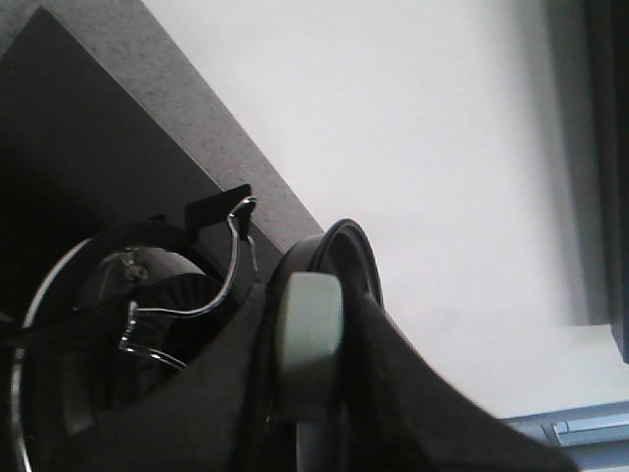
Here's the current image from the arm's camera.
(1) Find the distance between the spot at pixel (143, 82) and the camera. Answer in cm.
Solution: 35.0 cm
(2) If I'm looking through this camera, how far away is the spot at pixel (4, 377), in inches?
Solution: 7.7 in
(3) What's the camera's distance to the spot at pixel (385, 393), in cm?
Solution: 7.6 cm
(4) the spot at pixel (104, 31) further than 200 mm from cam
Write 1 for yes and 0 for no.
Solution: 1
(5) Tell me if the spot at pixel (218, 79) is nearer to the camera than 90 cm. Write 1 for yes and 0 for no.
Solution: 1
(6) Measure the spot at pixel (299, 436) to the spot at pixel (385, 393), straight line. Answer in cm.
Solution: 5.3 cm
